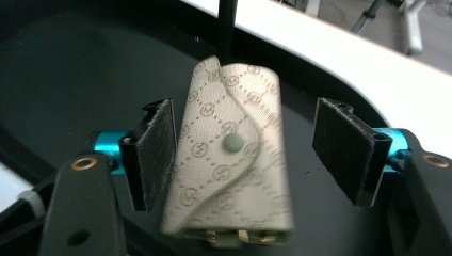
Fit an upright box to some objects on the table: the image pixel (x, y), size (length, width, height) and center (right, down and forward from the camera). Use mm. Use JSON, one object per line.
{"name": "beige patterned wallet", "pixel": [229, 188], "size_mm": [101, 57, 36], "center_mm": [1, 11, 133]}

